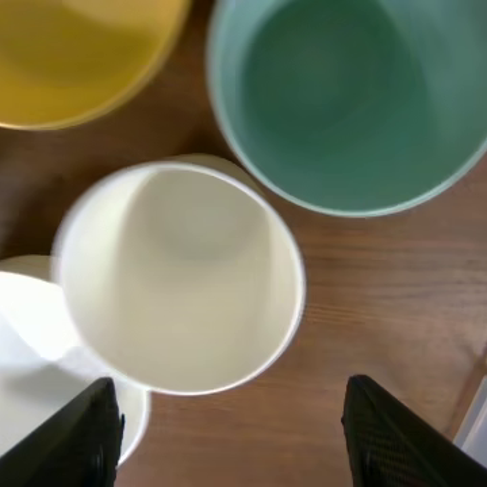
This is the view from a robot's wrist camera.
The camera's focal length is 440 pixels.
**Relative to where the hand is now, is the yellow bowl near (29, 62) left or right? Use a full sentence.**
To grasp the yellow bowl near (29, 62), the jaws have to slide left.

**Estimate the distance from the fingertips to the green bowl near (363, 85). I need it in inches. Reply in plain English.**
Straight-line range from the fingertips to the green bowl near (363, 85): 5.7 in.

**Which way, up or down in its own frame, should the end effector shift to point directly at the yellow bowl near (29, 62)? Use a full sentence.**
In the gripper's frame, pointing straight at the yellow bowl near (29, 62) requires the gripper to move up.

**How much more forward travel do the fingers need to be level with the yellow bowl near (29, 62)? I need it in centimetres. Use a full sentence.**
Measured along the approach axis, the fingertips are short of the yellow bowl near (29, 62) by 13.2 cm.

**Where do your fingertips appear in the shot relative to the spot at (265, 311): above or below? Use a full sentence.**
In the shot, the fingertips are below the spot at (265, 311).

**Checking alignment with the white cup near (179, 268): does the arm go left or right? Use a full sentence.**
With the gripper as reference, the white cup near (179, 268) sits to the left.

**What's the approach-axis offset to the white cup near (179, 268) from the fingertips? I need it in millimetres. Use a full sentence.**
Looking down the gripper's axis, the fingertips are behind the white cup near (179, 268) by 117 mm.

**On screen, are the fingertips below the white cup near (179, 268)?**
Yes.

